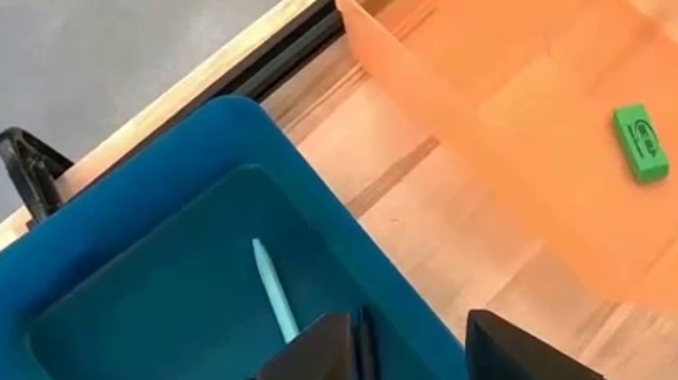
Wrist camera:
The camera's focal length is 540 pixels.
To get the green eraser centred in the shot as soon as possible, should the camera turn left or right?
right
Would packing the green eraser away shrink the tally of items left of the gripper in the camera's view?
no
